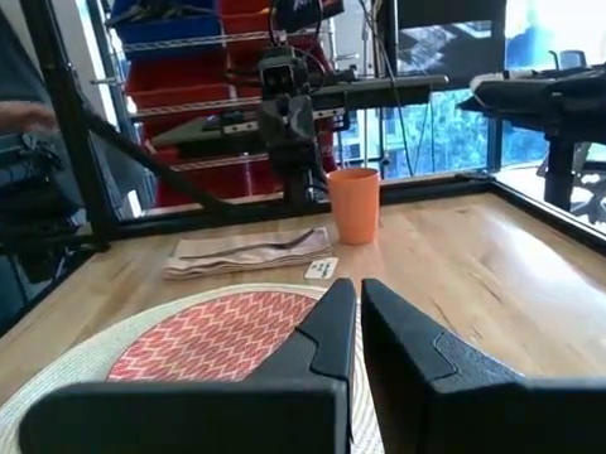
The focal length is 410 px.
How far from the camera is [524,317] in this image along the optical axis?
39.0cm

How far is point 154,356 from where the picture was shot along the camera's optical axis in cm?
40.7

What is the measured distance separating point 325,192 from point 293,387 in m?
0.74

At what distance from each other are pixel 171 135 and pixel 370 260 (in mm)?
752

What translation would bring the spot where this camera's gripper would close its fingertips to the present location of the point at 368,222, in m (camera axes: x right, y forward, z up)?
(0.079, 0.488, 0.025)

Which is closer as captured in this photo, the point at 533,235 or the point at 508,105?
the point at 533,235

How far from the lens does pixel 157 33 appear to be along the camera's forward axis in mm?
2101

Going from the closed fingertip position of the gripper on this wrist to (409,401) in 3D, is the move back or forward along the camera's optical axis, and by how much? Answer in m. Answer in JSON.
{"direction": "back", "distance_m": 0.042}

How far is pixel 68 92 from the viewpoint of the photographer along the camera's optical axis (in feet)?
2.18

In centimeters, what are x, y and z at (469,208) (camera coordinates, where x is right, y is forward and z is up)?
(28.5, 69.1, 3.1)

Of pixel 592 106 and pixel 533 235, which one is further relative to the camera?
pixel 592 106

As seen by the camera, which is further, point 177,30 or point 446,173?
point 177,30

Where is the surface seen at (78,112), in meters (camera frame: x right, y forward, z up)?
(-0.359, 0.677, 0.184)

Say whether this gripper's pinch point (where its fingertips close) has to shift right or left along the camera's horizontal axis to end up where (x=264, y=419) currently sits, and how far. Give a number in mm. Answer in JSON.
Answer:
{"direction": "left", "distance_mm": 20}

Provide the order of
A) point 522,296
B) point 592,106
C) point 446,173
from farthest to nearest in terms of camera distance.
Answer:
point 592,106
point 446,173
point 522,296

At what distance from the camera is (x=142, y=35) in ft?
6.88

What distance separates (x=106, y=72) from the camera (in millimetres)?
2294

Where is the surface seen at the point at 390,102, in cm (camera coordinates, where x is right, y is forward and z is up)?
(23.3, 107.4, 32.8)

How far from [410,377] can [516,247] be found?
0.54 metres

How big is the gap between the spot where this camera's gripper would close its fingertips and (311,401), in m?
0.07

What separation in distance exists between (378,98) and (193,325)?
0.83 meters

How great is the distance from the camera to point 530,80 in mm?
1233

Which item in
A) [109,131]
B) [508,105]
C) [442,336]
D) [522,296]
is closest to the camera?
[442,336]

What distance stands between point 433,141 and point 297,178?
10.247 feet

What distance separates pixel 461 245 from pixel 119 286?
472 millimetres

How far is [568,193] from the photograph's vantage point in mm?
1206

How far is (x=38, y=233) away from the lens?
2.506 ft
